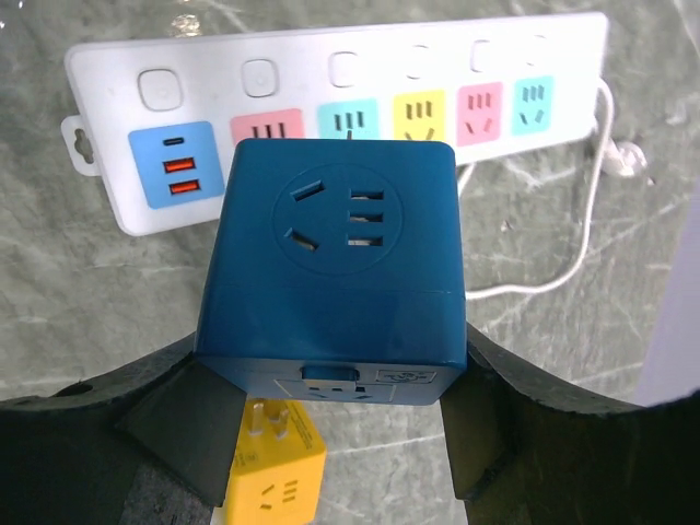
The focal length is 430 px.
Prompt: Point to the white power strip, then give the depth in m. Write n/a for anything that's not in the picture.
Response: 219,66, 0.181 metres

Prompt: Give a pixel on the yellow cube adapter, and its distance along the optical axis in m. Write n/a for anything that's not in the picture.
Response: 273,470, 0.244 metres

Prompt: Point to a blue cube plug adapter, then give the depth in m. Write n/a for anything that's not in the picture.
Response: 328,252, 0.099 metres

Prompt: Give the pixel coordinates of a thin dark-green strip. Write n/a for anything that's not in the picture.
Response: n/a

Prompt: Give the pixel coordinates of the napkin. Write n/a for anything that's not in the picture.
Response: n/a

